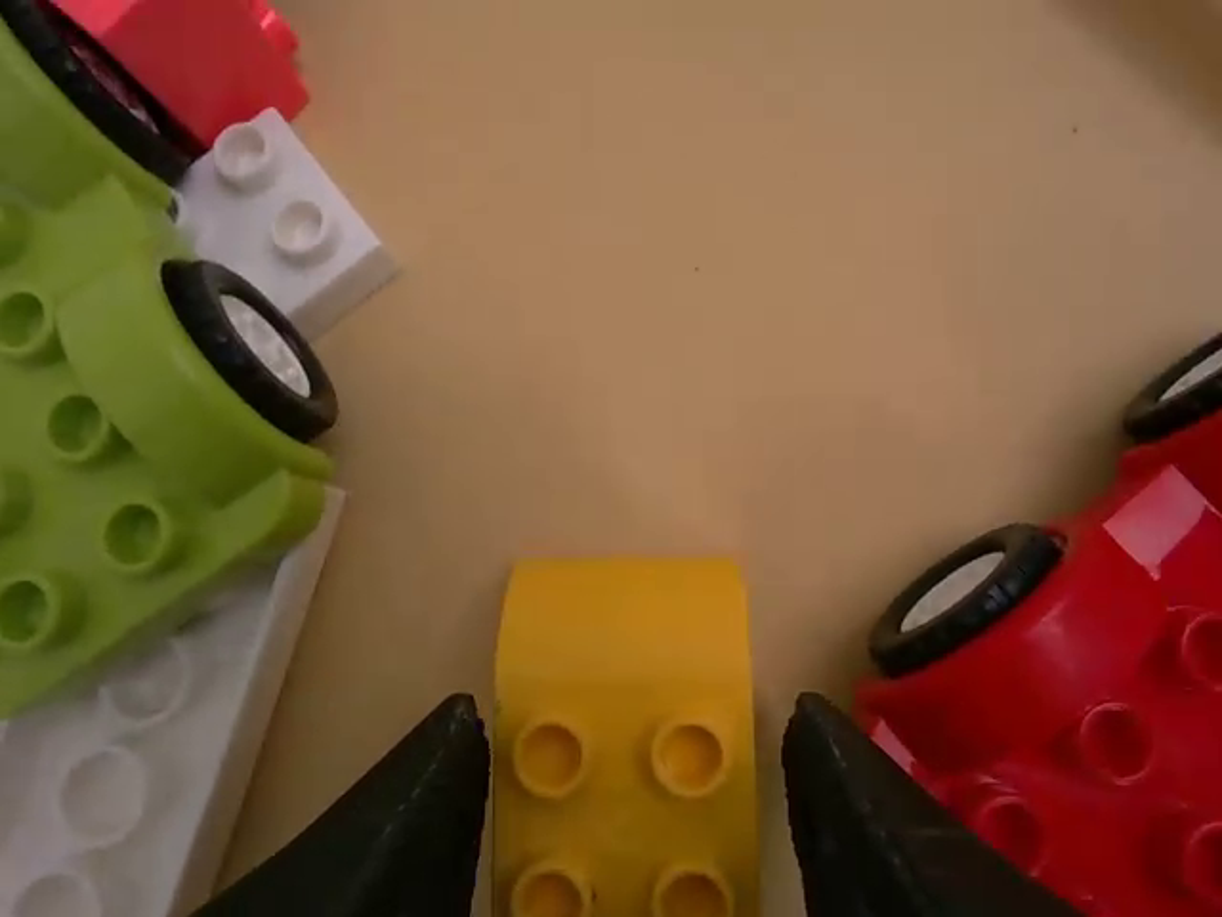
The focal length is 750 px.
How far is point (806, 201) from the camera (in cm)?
12.0
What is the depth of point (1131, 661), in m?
0.082
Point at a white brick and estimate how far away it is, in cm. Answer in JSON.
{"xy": [287, 220], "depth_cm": 11.3}
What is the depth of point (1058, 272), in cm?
11.6
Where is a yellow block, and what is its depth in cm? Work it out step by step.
Position in the image: (623, 650)
Edges: (493, 736), (755, 736)
Size in the image = 755 - 493 = 262 px
Actual size ~ 3.0 cm
Distance from the camera = focal length * actual size / size in the image = 750 * 3.0 / 262 = 8.6 cm
